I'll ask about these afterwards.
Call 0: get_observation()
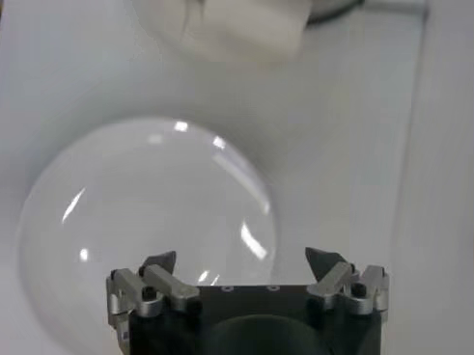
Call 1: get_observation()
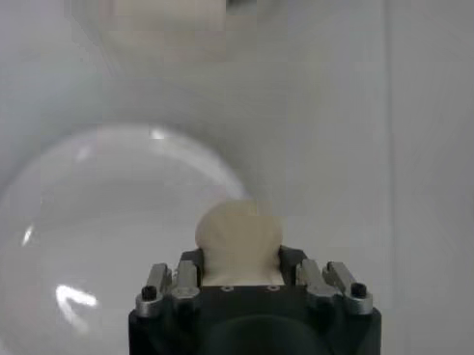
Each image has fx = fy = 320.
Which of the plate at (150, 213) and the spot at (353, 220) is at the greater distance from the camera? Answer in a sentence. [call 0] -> Between the plate at (150, 213) and the spot at (353, 220), the more distant from the lens is the spot at (353, 220).
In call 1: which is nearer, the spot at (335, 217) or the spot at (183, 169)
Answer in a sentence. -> For the spot at (335, 217) versus the spot at (183, 169), closer to the camera is the spot at (183, 169).
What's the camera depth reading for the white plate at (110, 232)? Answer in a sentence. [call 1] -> Along the camera's viewing axis, the white plate at (110, 232) is 14.9 inches out.
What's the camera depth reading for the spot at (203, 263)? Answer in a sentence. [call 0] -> Relative to the camera, the spot at (203, 263) sits at a depth of 16.8 inches.
